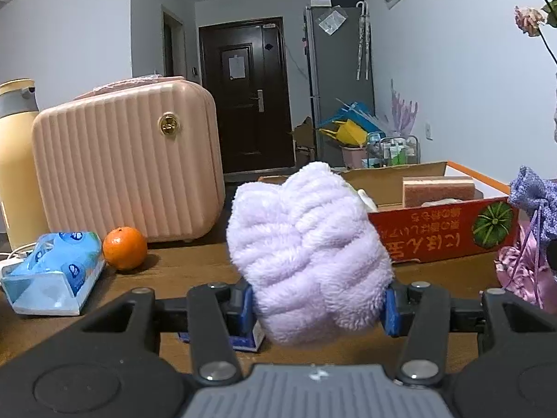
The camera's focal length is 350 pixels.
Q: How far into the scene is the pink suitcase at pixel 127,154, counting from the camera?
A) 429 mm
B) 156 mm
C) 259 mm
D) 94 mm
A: A)
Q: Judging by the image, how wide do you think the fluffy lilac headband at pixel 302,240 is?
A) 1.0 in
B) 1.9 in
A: B)
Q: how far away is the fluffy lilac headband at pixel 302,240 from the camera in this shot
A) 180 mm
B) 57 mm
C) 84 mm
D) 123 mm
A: D)
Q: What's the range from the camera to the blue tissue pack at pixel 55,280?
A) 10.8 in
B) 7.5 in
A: A)
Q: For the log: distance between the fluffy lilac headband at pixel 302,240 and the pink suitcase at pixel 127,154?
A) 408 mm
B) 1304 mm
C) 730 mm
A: A)
